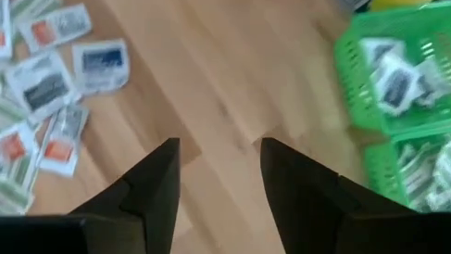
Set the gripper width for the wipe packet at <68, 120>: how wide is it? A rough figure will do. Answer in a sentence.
The wipe packet at <68, 120> measures 3 cm across.

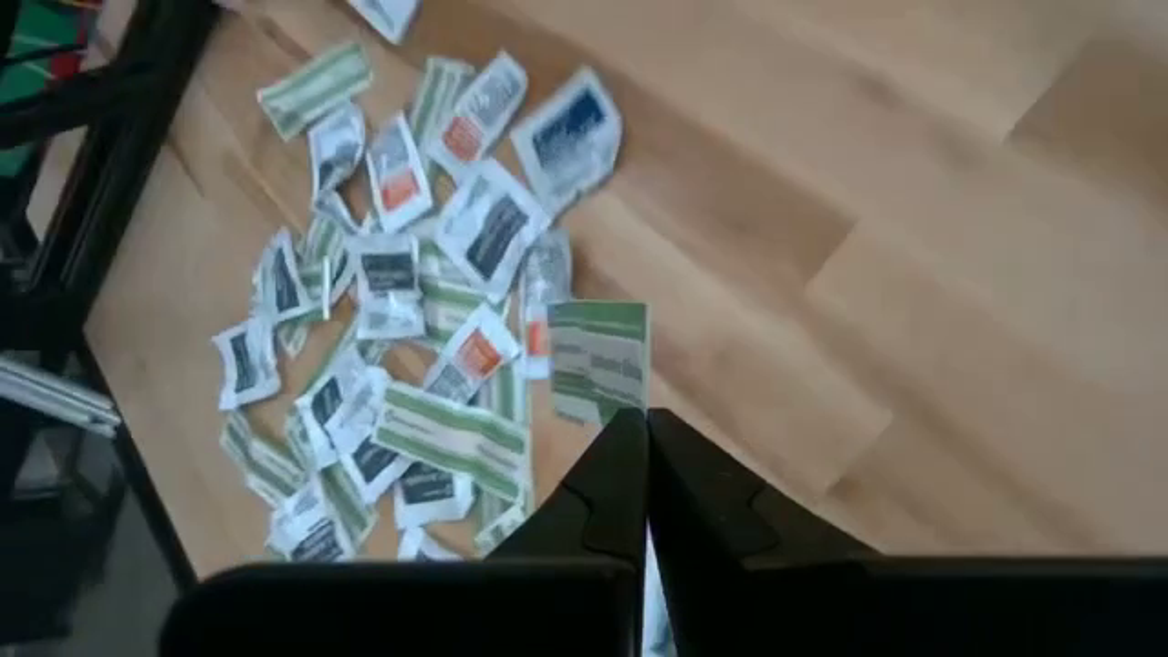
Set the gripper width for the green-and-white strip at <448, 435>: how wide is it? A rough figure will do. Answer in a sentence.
The green-and-white strip at <448, 435> measures 3 cm across.

